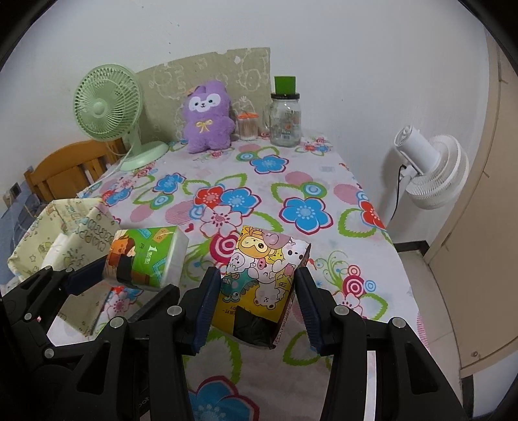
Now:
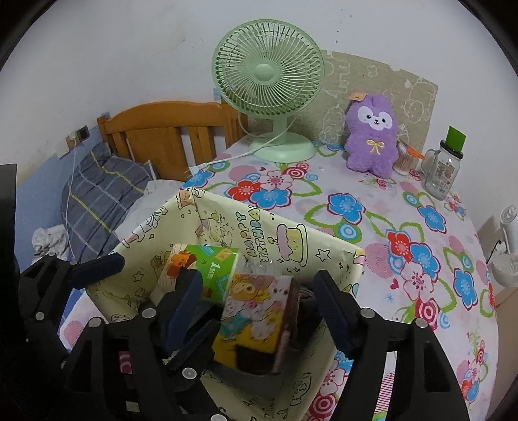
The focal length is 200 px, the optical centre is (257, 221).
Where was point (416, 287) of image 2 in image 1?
[216, 225]
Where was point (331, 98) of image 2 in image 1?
[175, 101]
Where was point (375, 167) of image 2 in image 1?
[209, 143]
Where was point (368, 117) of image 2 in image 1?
[196, 104]
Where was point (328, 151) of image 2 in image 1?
[180, 145]
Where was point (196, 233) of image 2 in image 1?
[62, 229]
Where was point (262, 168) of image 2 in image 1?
[121, 178]
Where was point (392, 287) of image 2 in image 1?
[186, 230]
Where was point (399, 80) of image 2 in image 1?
[228, 60]
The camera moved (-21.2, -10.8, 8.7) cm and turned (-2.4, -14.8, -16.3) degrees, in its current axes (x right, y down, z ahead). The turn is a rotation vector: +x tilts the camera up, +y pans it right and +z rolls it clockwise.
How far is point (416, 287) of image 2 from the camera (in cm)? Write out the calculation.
Match in image 1: (216, 225)
Lens distortion: too large to triangulate
Estimated depth: about 20.8 cm
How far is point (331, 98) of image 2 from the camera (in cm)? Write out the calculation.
Match in image 1: (175, 101)
Lens distortion: too large to triangulate
Estimated depth: about 45.1 cm
